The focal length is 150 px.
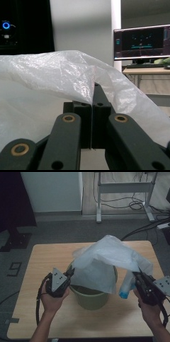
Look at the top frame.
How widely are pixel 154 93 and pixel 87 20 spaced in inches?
83.80

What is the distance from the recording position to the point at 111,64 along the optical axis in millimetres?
1802

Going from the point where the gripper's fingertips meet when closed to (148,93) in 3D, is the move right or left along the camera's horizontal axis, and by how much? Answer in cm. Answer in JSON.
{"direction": "right", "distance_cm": 125.1}

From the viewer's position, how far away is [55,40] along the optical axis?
6.319 feet

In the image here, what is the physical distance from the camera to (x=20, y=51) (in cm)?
150.2

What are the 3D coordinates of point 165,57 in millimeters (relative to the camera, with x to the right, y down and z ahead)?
(862, -295, 1733)

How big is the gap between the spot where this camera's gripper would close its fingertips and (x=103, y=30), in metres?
1.742

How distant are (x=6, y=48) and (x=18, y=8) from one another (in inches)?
16.66

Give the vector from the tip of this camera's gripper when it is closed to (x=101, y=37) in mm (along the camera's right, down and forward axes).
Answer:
(177, -546, 1645)

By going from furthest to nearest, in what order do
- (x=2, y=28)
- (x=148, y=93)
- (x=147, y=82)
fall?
(x=147, y=82)
(x=148, y=93)
(x=2, y=28)

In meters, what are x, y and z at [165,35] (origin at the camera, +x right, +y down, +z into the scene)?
(0.844, -0.523, 1.679)

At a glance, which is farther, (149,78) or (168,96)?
(149,78)

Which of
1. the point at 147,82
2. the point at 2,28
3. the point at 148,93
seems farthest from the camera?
the point at 147,82

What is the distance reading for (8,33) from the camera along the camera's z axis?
1.400 metres

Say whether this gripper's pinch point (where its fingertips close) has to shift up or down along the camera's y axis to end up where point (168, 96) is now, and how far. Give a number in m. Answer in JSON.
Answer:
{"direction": "down", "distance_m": 0.124}

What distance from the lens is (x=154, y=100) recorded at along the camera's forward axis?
6.047 ft

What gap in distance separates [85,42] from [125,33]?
45.8cm

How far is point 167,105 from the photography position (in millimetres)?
1818

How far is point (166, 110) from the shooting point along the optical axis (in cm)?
232.7

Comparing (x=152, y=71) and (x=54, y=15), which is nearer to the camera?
(x=152, y=71)

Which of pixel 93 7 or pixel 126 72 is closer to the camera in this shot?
pixel 126 72

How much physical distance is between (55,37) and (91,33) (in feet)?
1.531

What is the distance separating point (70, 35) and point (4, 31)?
29.63 inches

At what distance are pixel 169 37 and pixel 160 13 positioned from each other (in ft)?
17.946

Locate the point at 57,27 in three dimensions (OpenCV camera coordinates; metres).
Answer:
(-0.338, -0.713, 1.875)

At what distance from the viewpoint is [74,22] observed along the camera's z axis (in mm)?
1800

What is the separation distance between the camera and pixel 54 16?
185.4 centimetres
